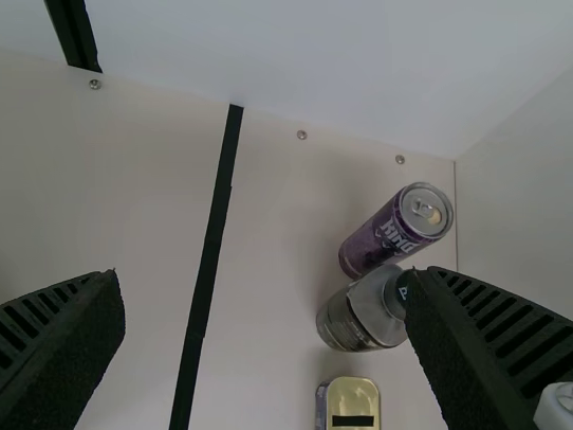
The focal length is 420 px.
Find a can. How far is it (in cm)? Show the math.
Location: (417, 216)
Endpoints: (381, 208), (407, 256)
Size in pixels = √((407 - 381)² + (256 - 208)²) = 55 px
Actual size ≈ 5.1 cm
Distance = focal length × actual size / size in pixels = 420 × 5.1 / 55 = 38.9 cm
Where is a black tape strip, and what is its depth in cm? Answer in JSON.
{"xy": [69, 16], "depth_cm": 42.7}
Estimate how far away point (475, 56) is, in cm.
42.6
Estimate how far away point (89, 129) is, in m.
0.471
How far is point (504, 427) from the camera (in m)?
0.061
